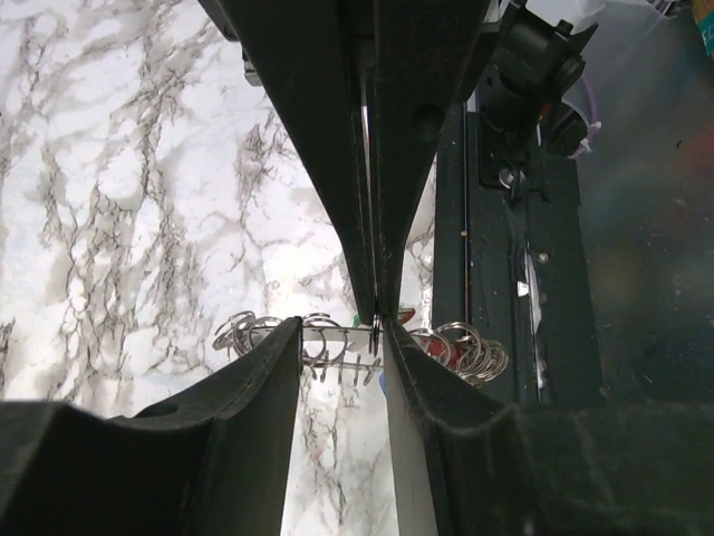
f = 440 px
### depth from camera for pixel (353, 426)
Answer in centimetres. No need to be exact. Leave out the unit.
37

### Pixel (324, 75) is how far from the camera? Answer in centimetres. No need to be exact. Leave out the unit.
9

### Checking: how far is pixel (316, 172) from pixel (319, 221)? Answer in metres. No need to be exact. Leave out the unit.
0.34

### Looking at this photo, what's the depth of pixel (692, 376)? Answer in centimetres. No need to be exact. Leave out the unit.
41

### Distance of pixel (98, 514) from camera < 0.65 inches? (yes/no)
no

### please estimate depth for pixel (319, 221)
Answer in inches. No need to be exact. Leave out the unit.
18

